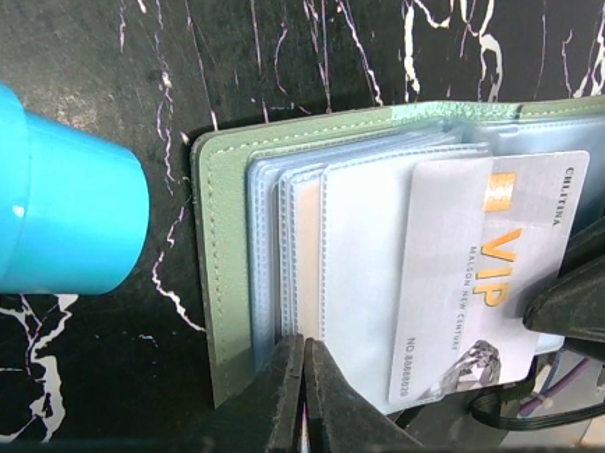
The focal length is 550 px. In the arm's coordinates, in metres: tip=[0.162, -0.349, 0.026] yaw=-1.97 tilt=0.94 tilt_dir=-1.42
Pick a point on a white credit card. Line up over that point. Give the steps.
White credit card: pixel (481, 252)
Where the gripper would land: (302, 351)
Error right in the image ≈ 0.045 m
Error up in the image ≈ 0.023 m
Image right, in the arm's axes = (cos(yaw), sin(yaw)) = (cos(-1.97), sin(-1.97)) = (-0.389, -0.921)
Image up, in the arm's axes = (-sin(yaw), cos(yaw)) = (0.921, -0.389)
Move = error right · image right + error up · image up = 0.045 · (-0.389, -0.921) + 0.023 · (0.921, -0.389) = (0.004, -0.050) m
Goal = tip + move = (0.162, -0.349) + (0.004, -0.050) = (0.166, -0.399) m
Distance to move = √(0.004² + (-0.050)²) = 0.050 m
Lined up before moving (within 0.02 m)? 0.050 ≥ 0.02, so no
